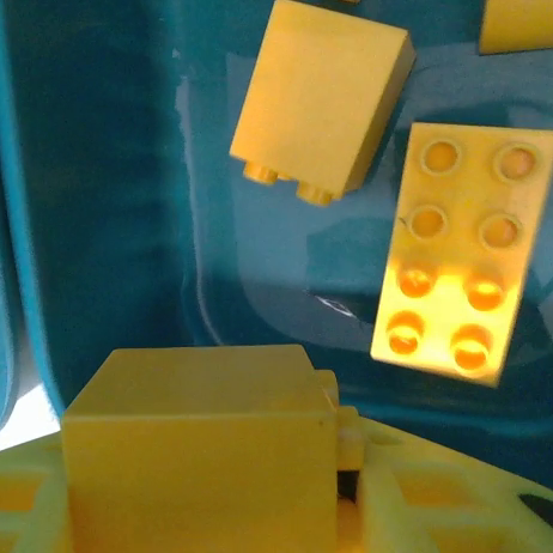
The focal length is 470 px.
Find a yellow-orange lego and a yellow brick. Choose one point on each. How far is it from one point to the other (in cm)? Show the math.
Yellow-orange lego: pixel (475, 181), depth ≈ 11.1 cm
Yellow brick: pixel (201, 448), depth ≈ 6.3 cm
Offset across the image ≈ 7.9 cm
Depth offset = 11.1 - 6.3 = 4.8 cm
Total distance = sqrt(offset across the image^2 + depth offset^2) = sqrt(7.9^2 + 4.8^2) = 9.2 cm
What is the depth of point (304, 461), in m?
0.063
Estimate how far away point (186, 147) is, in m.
0.161
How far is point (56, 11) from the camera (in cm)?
12.1
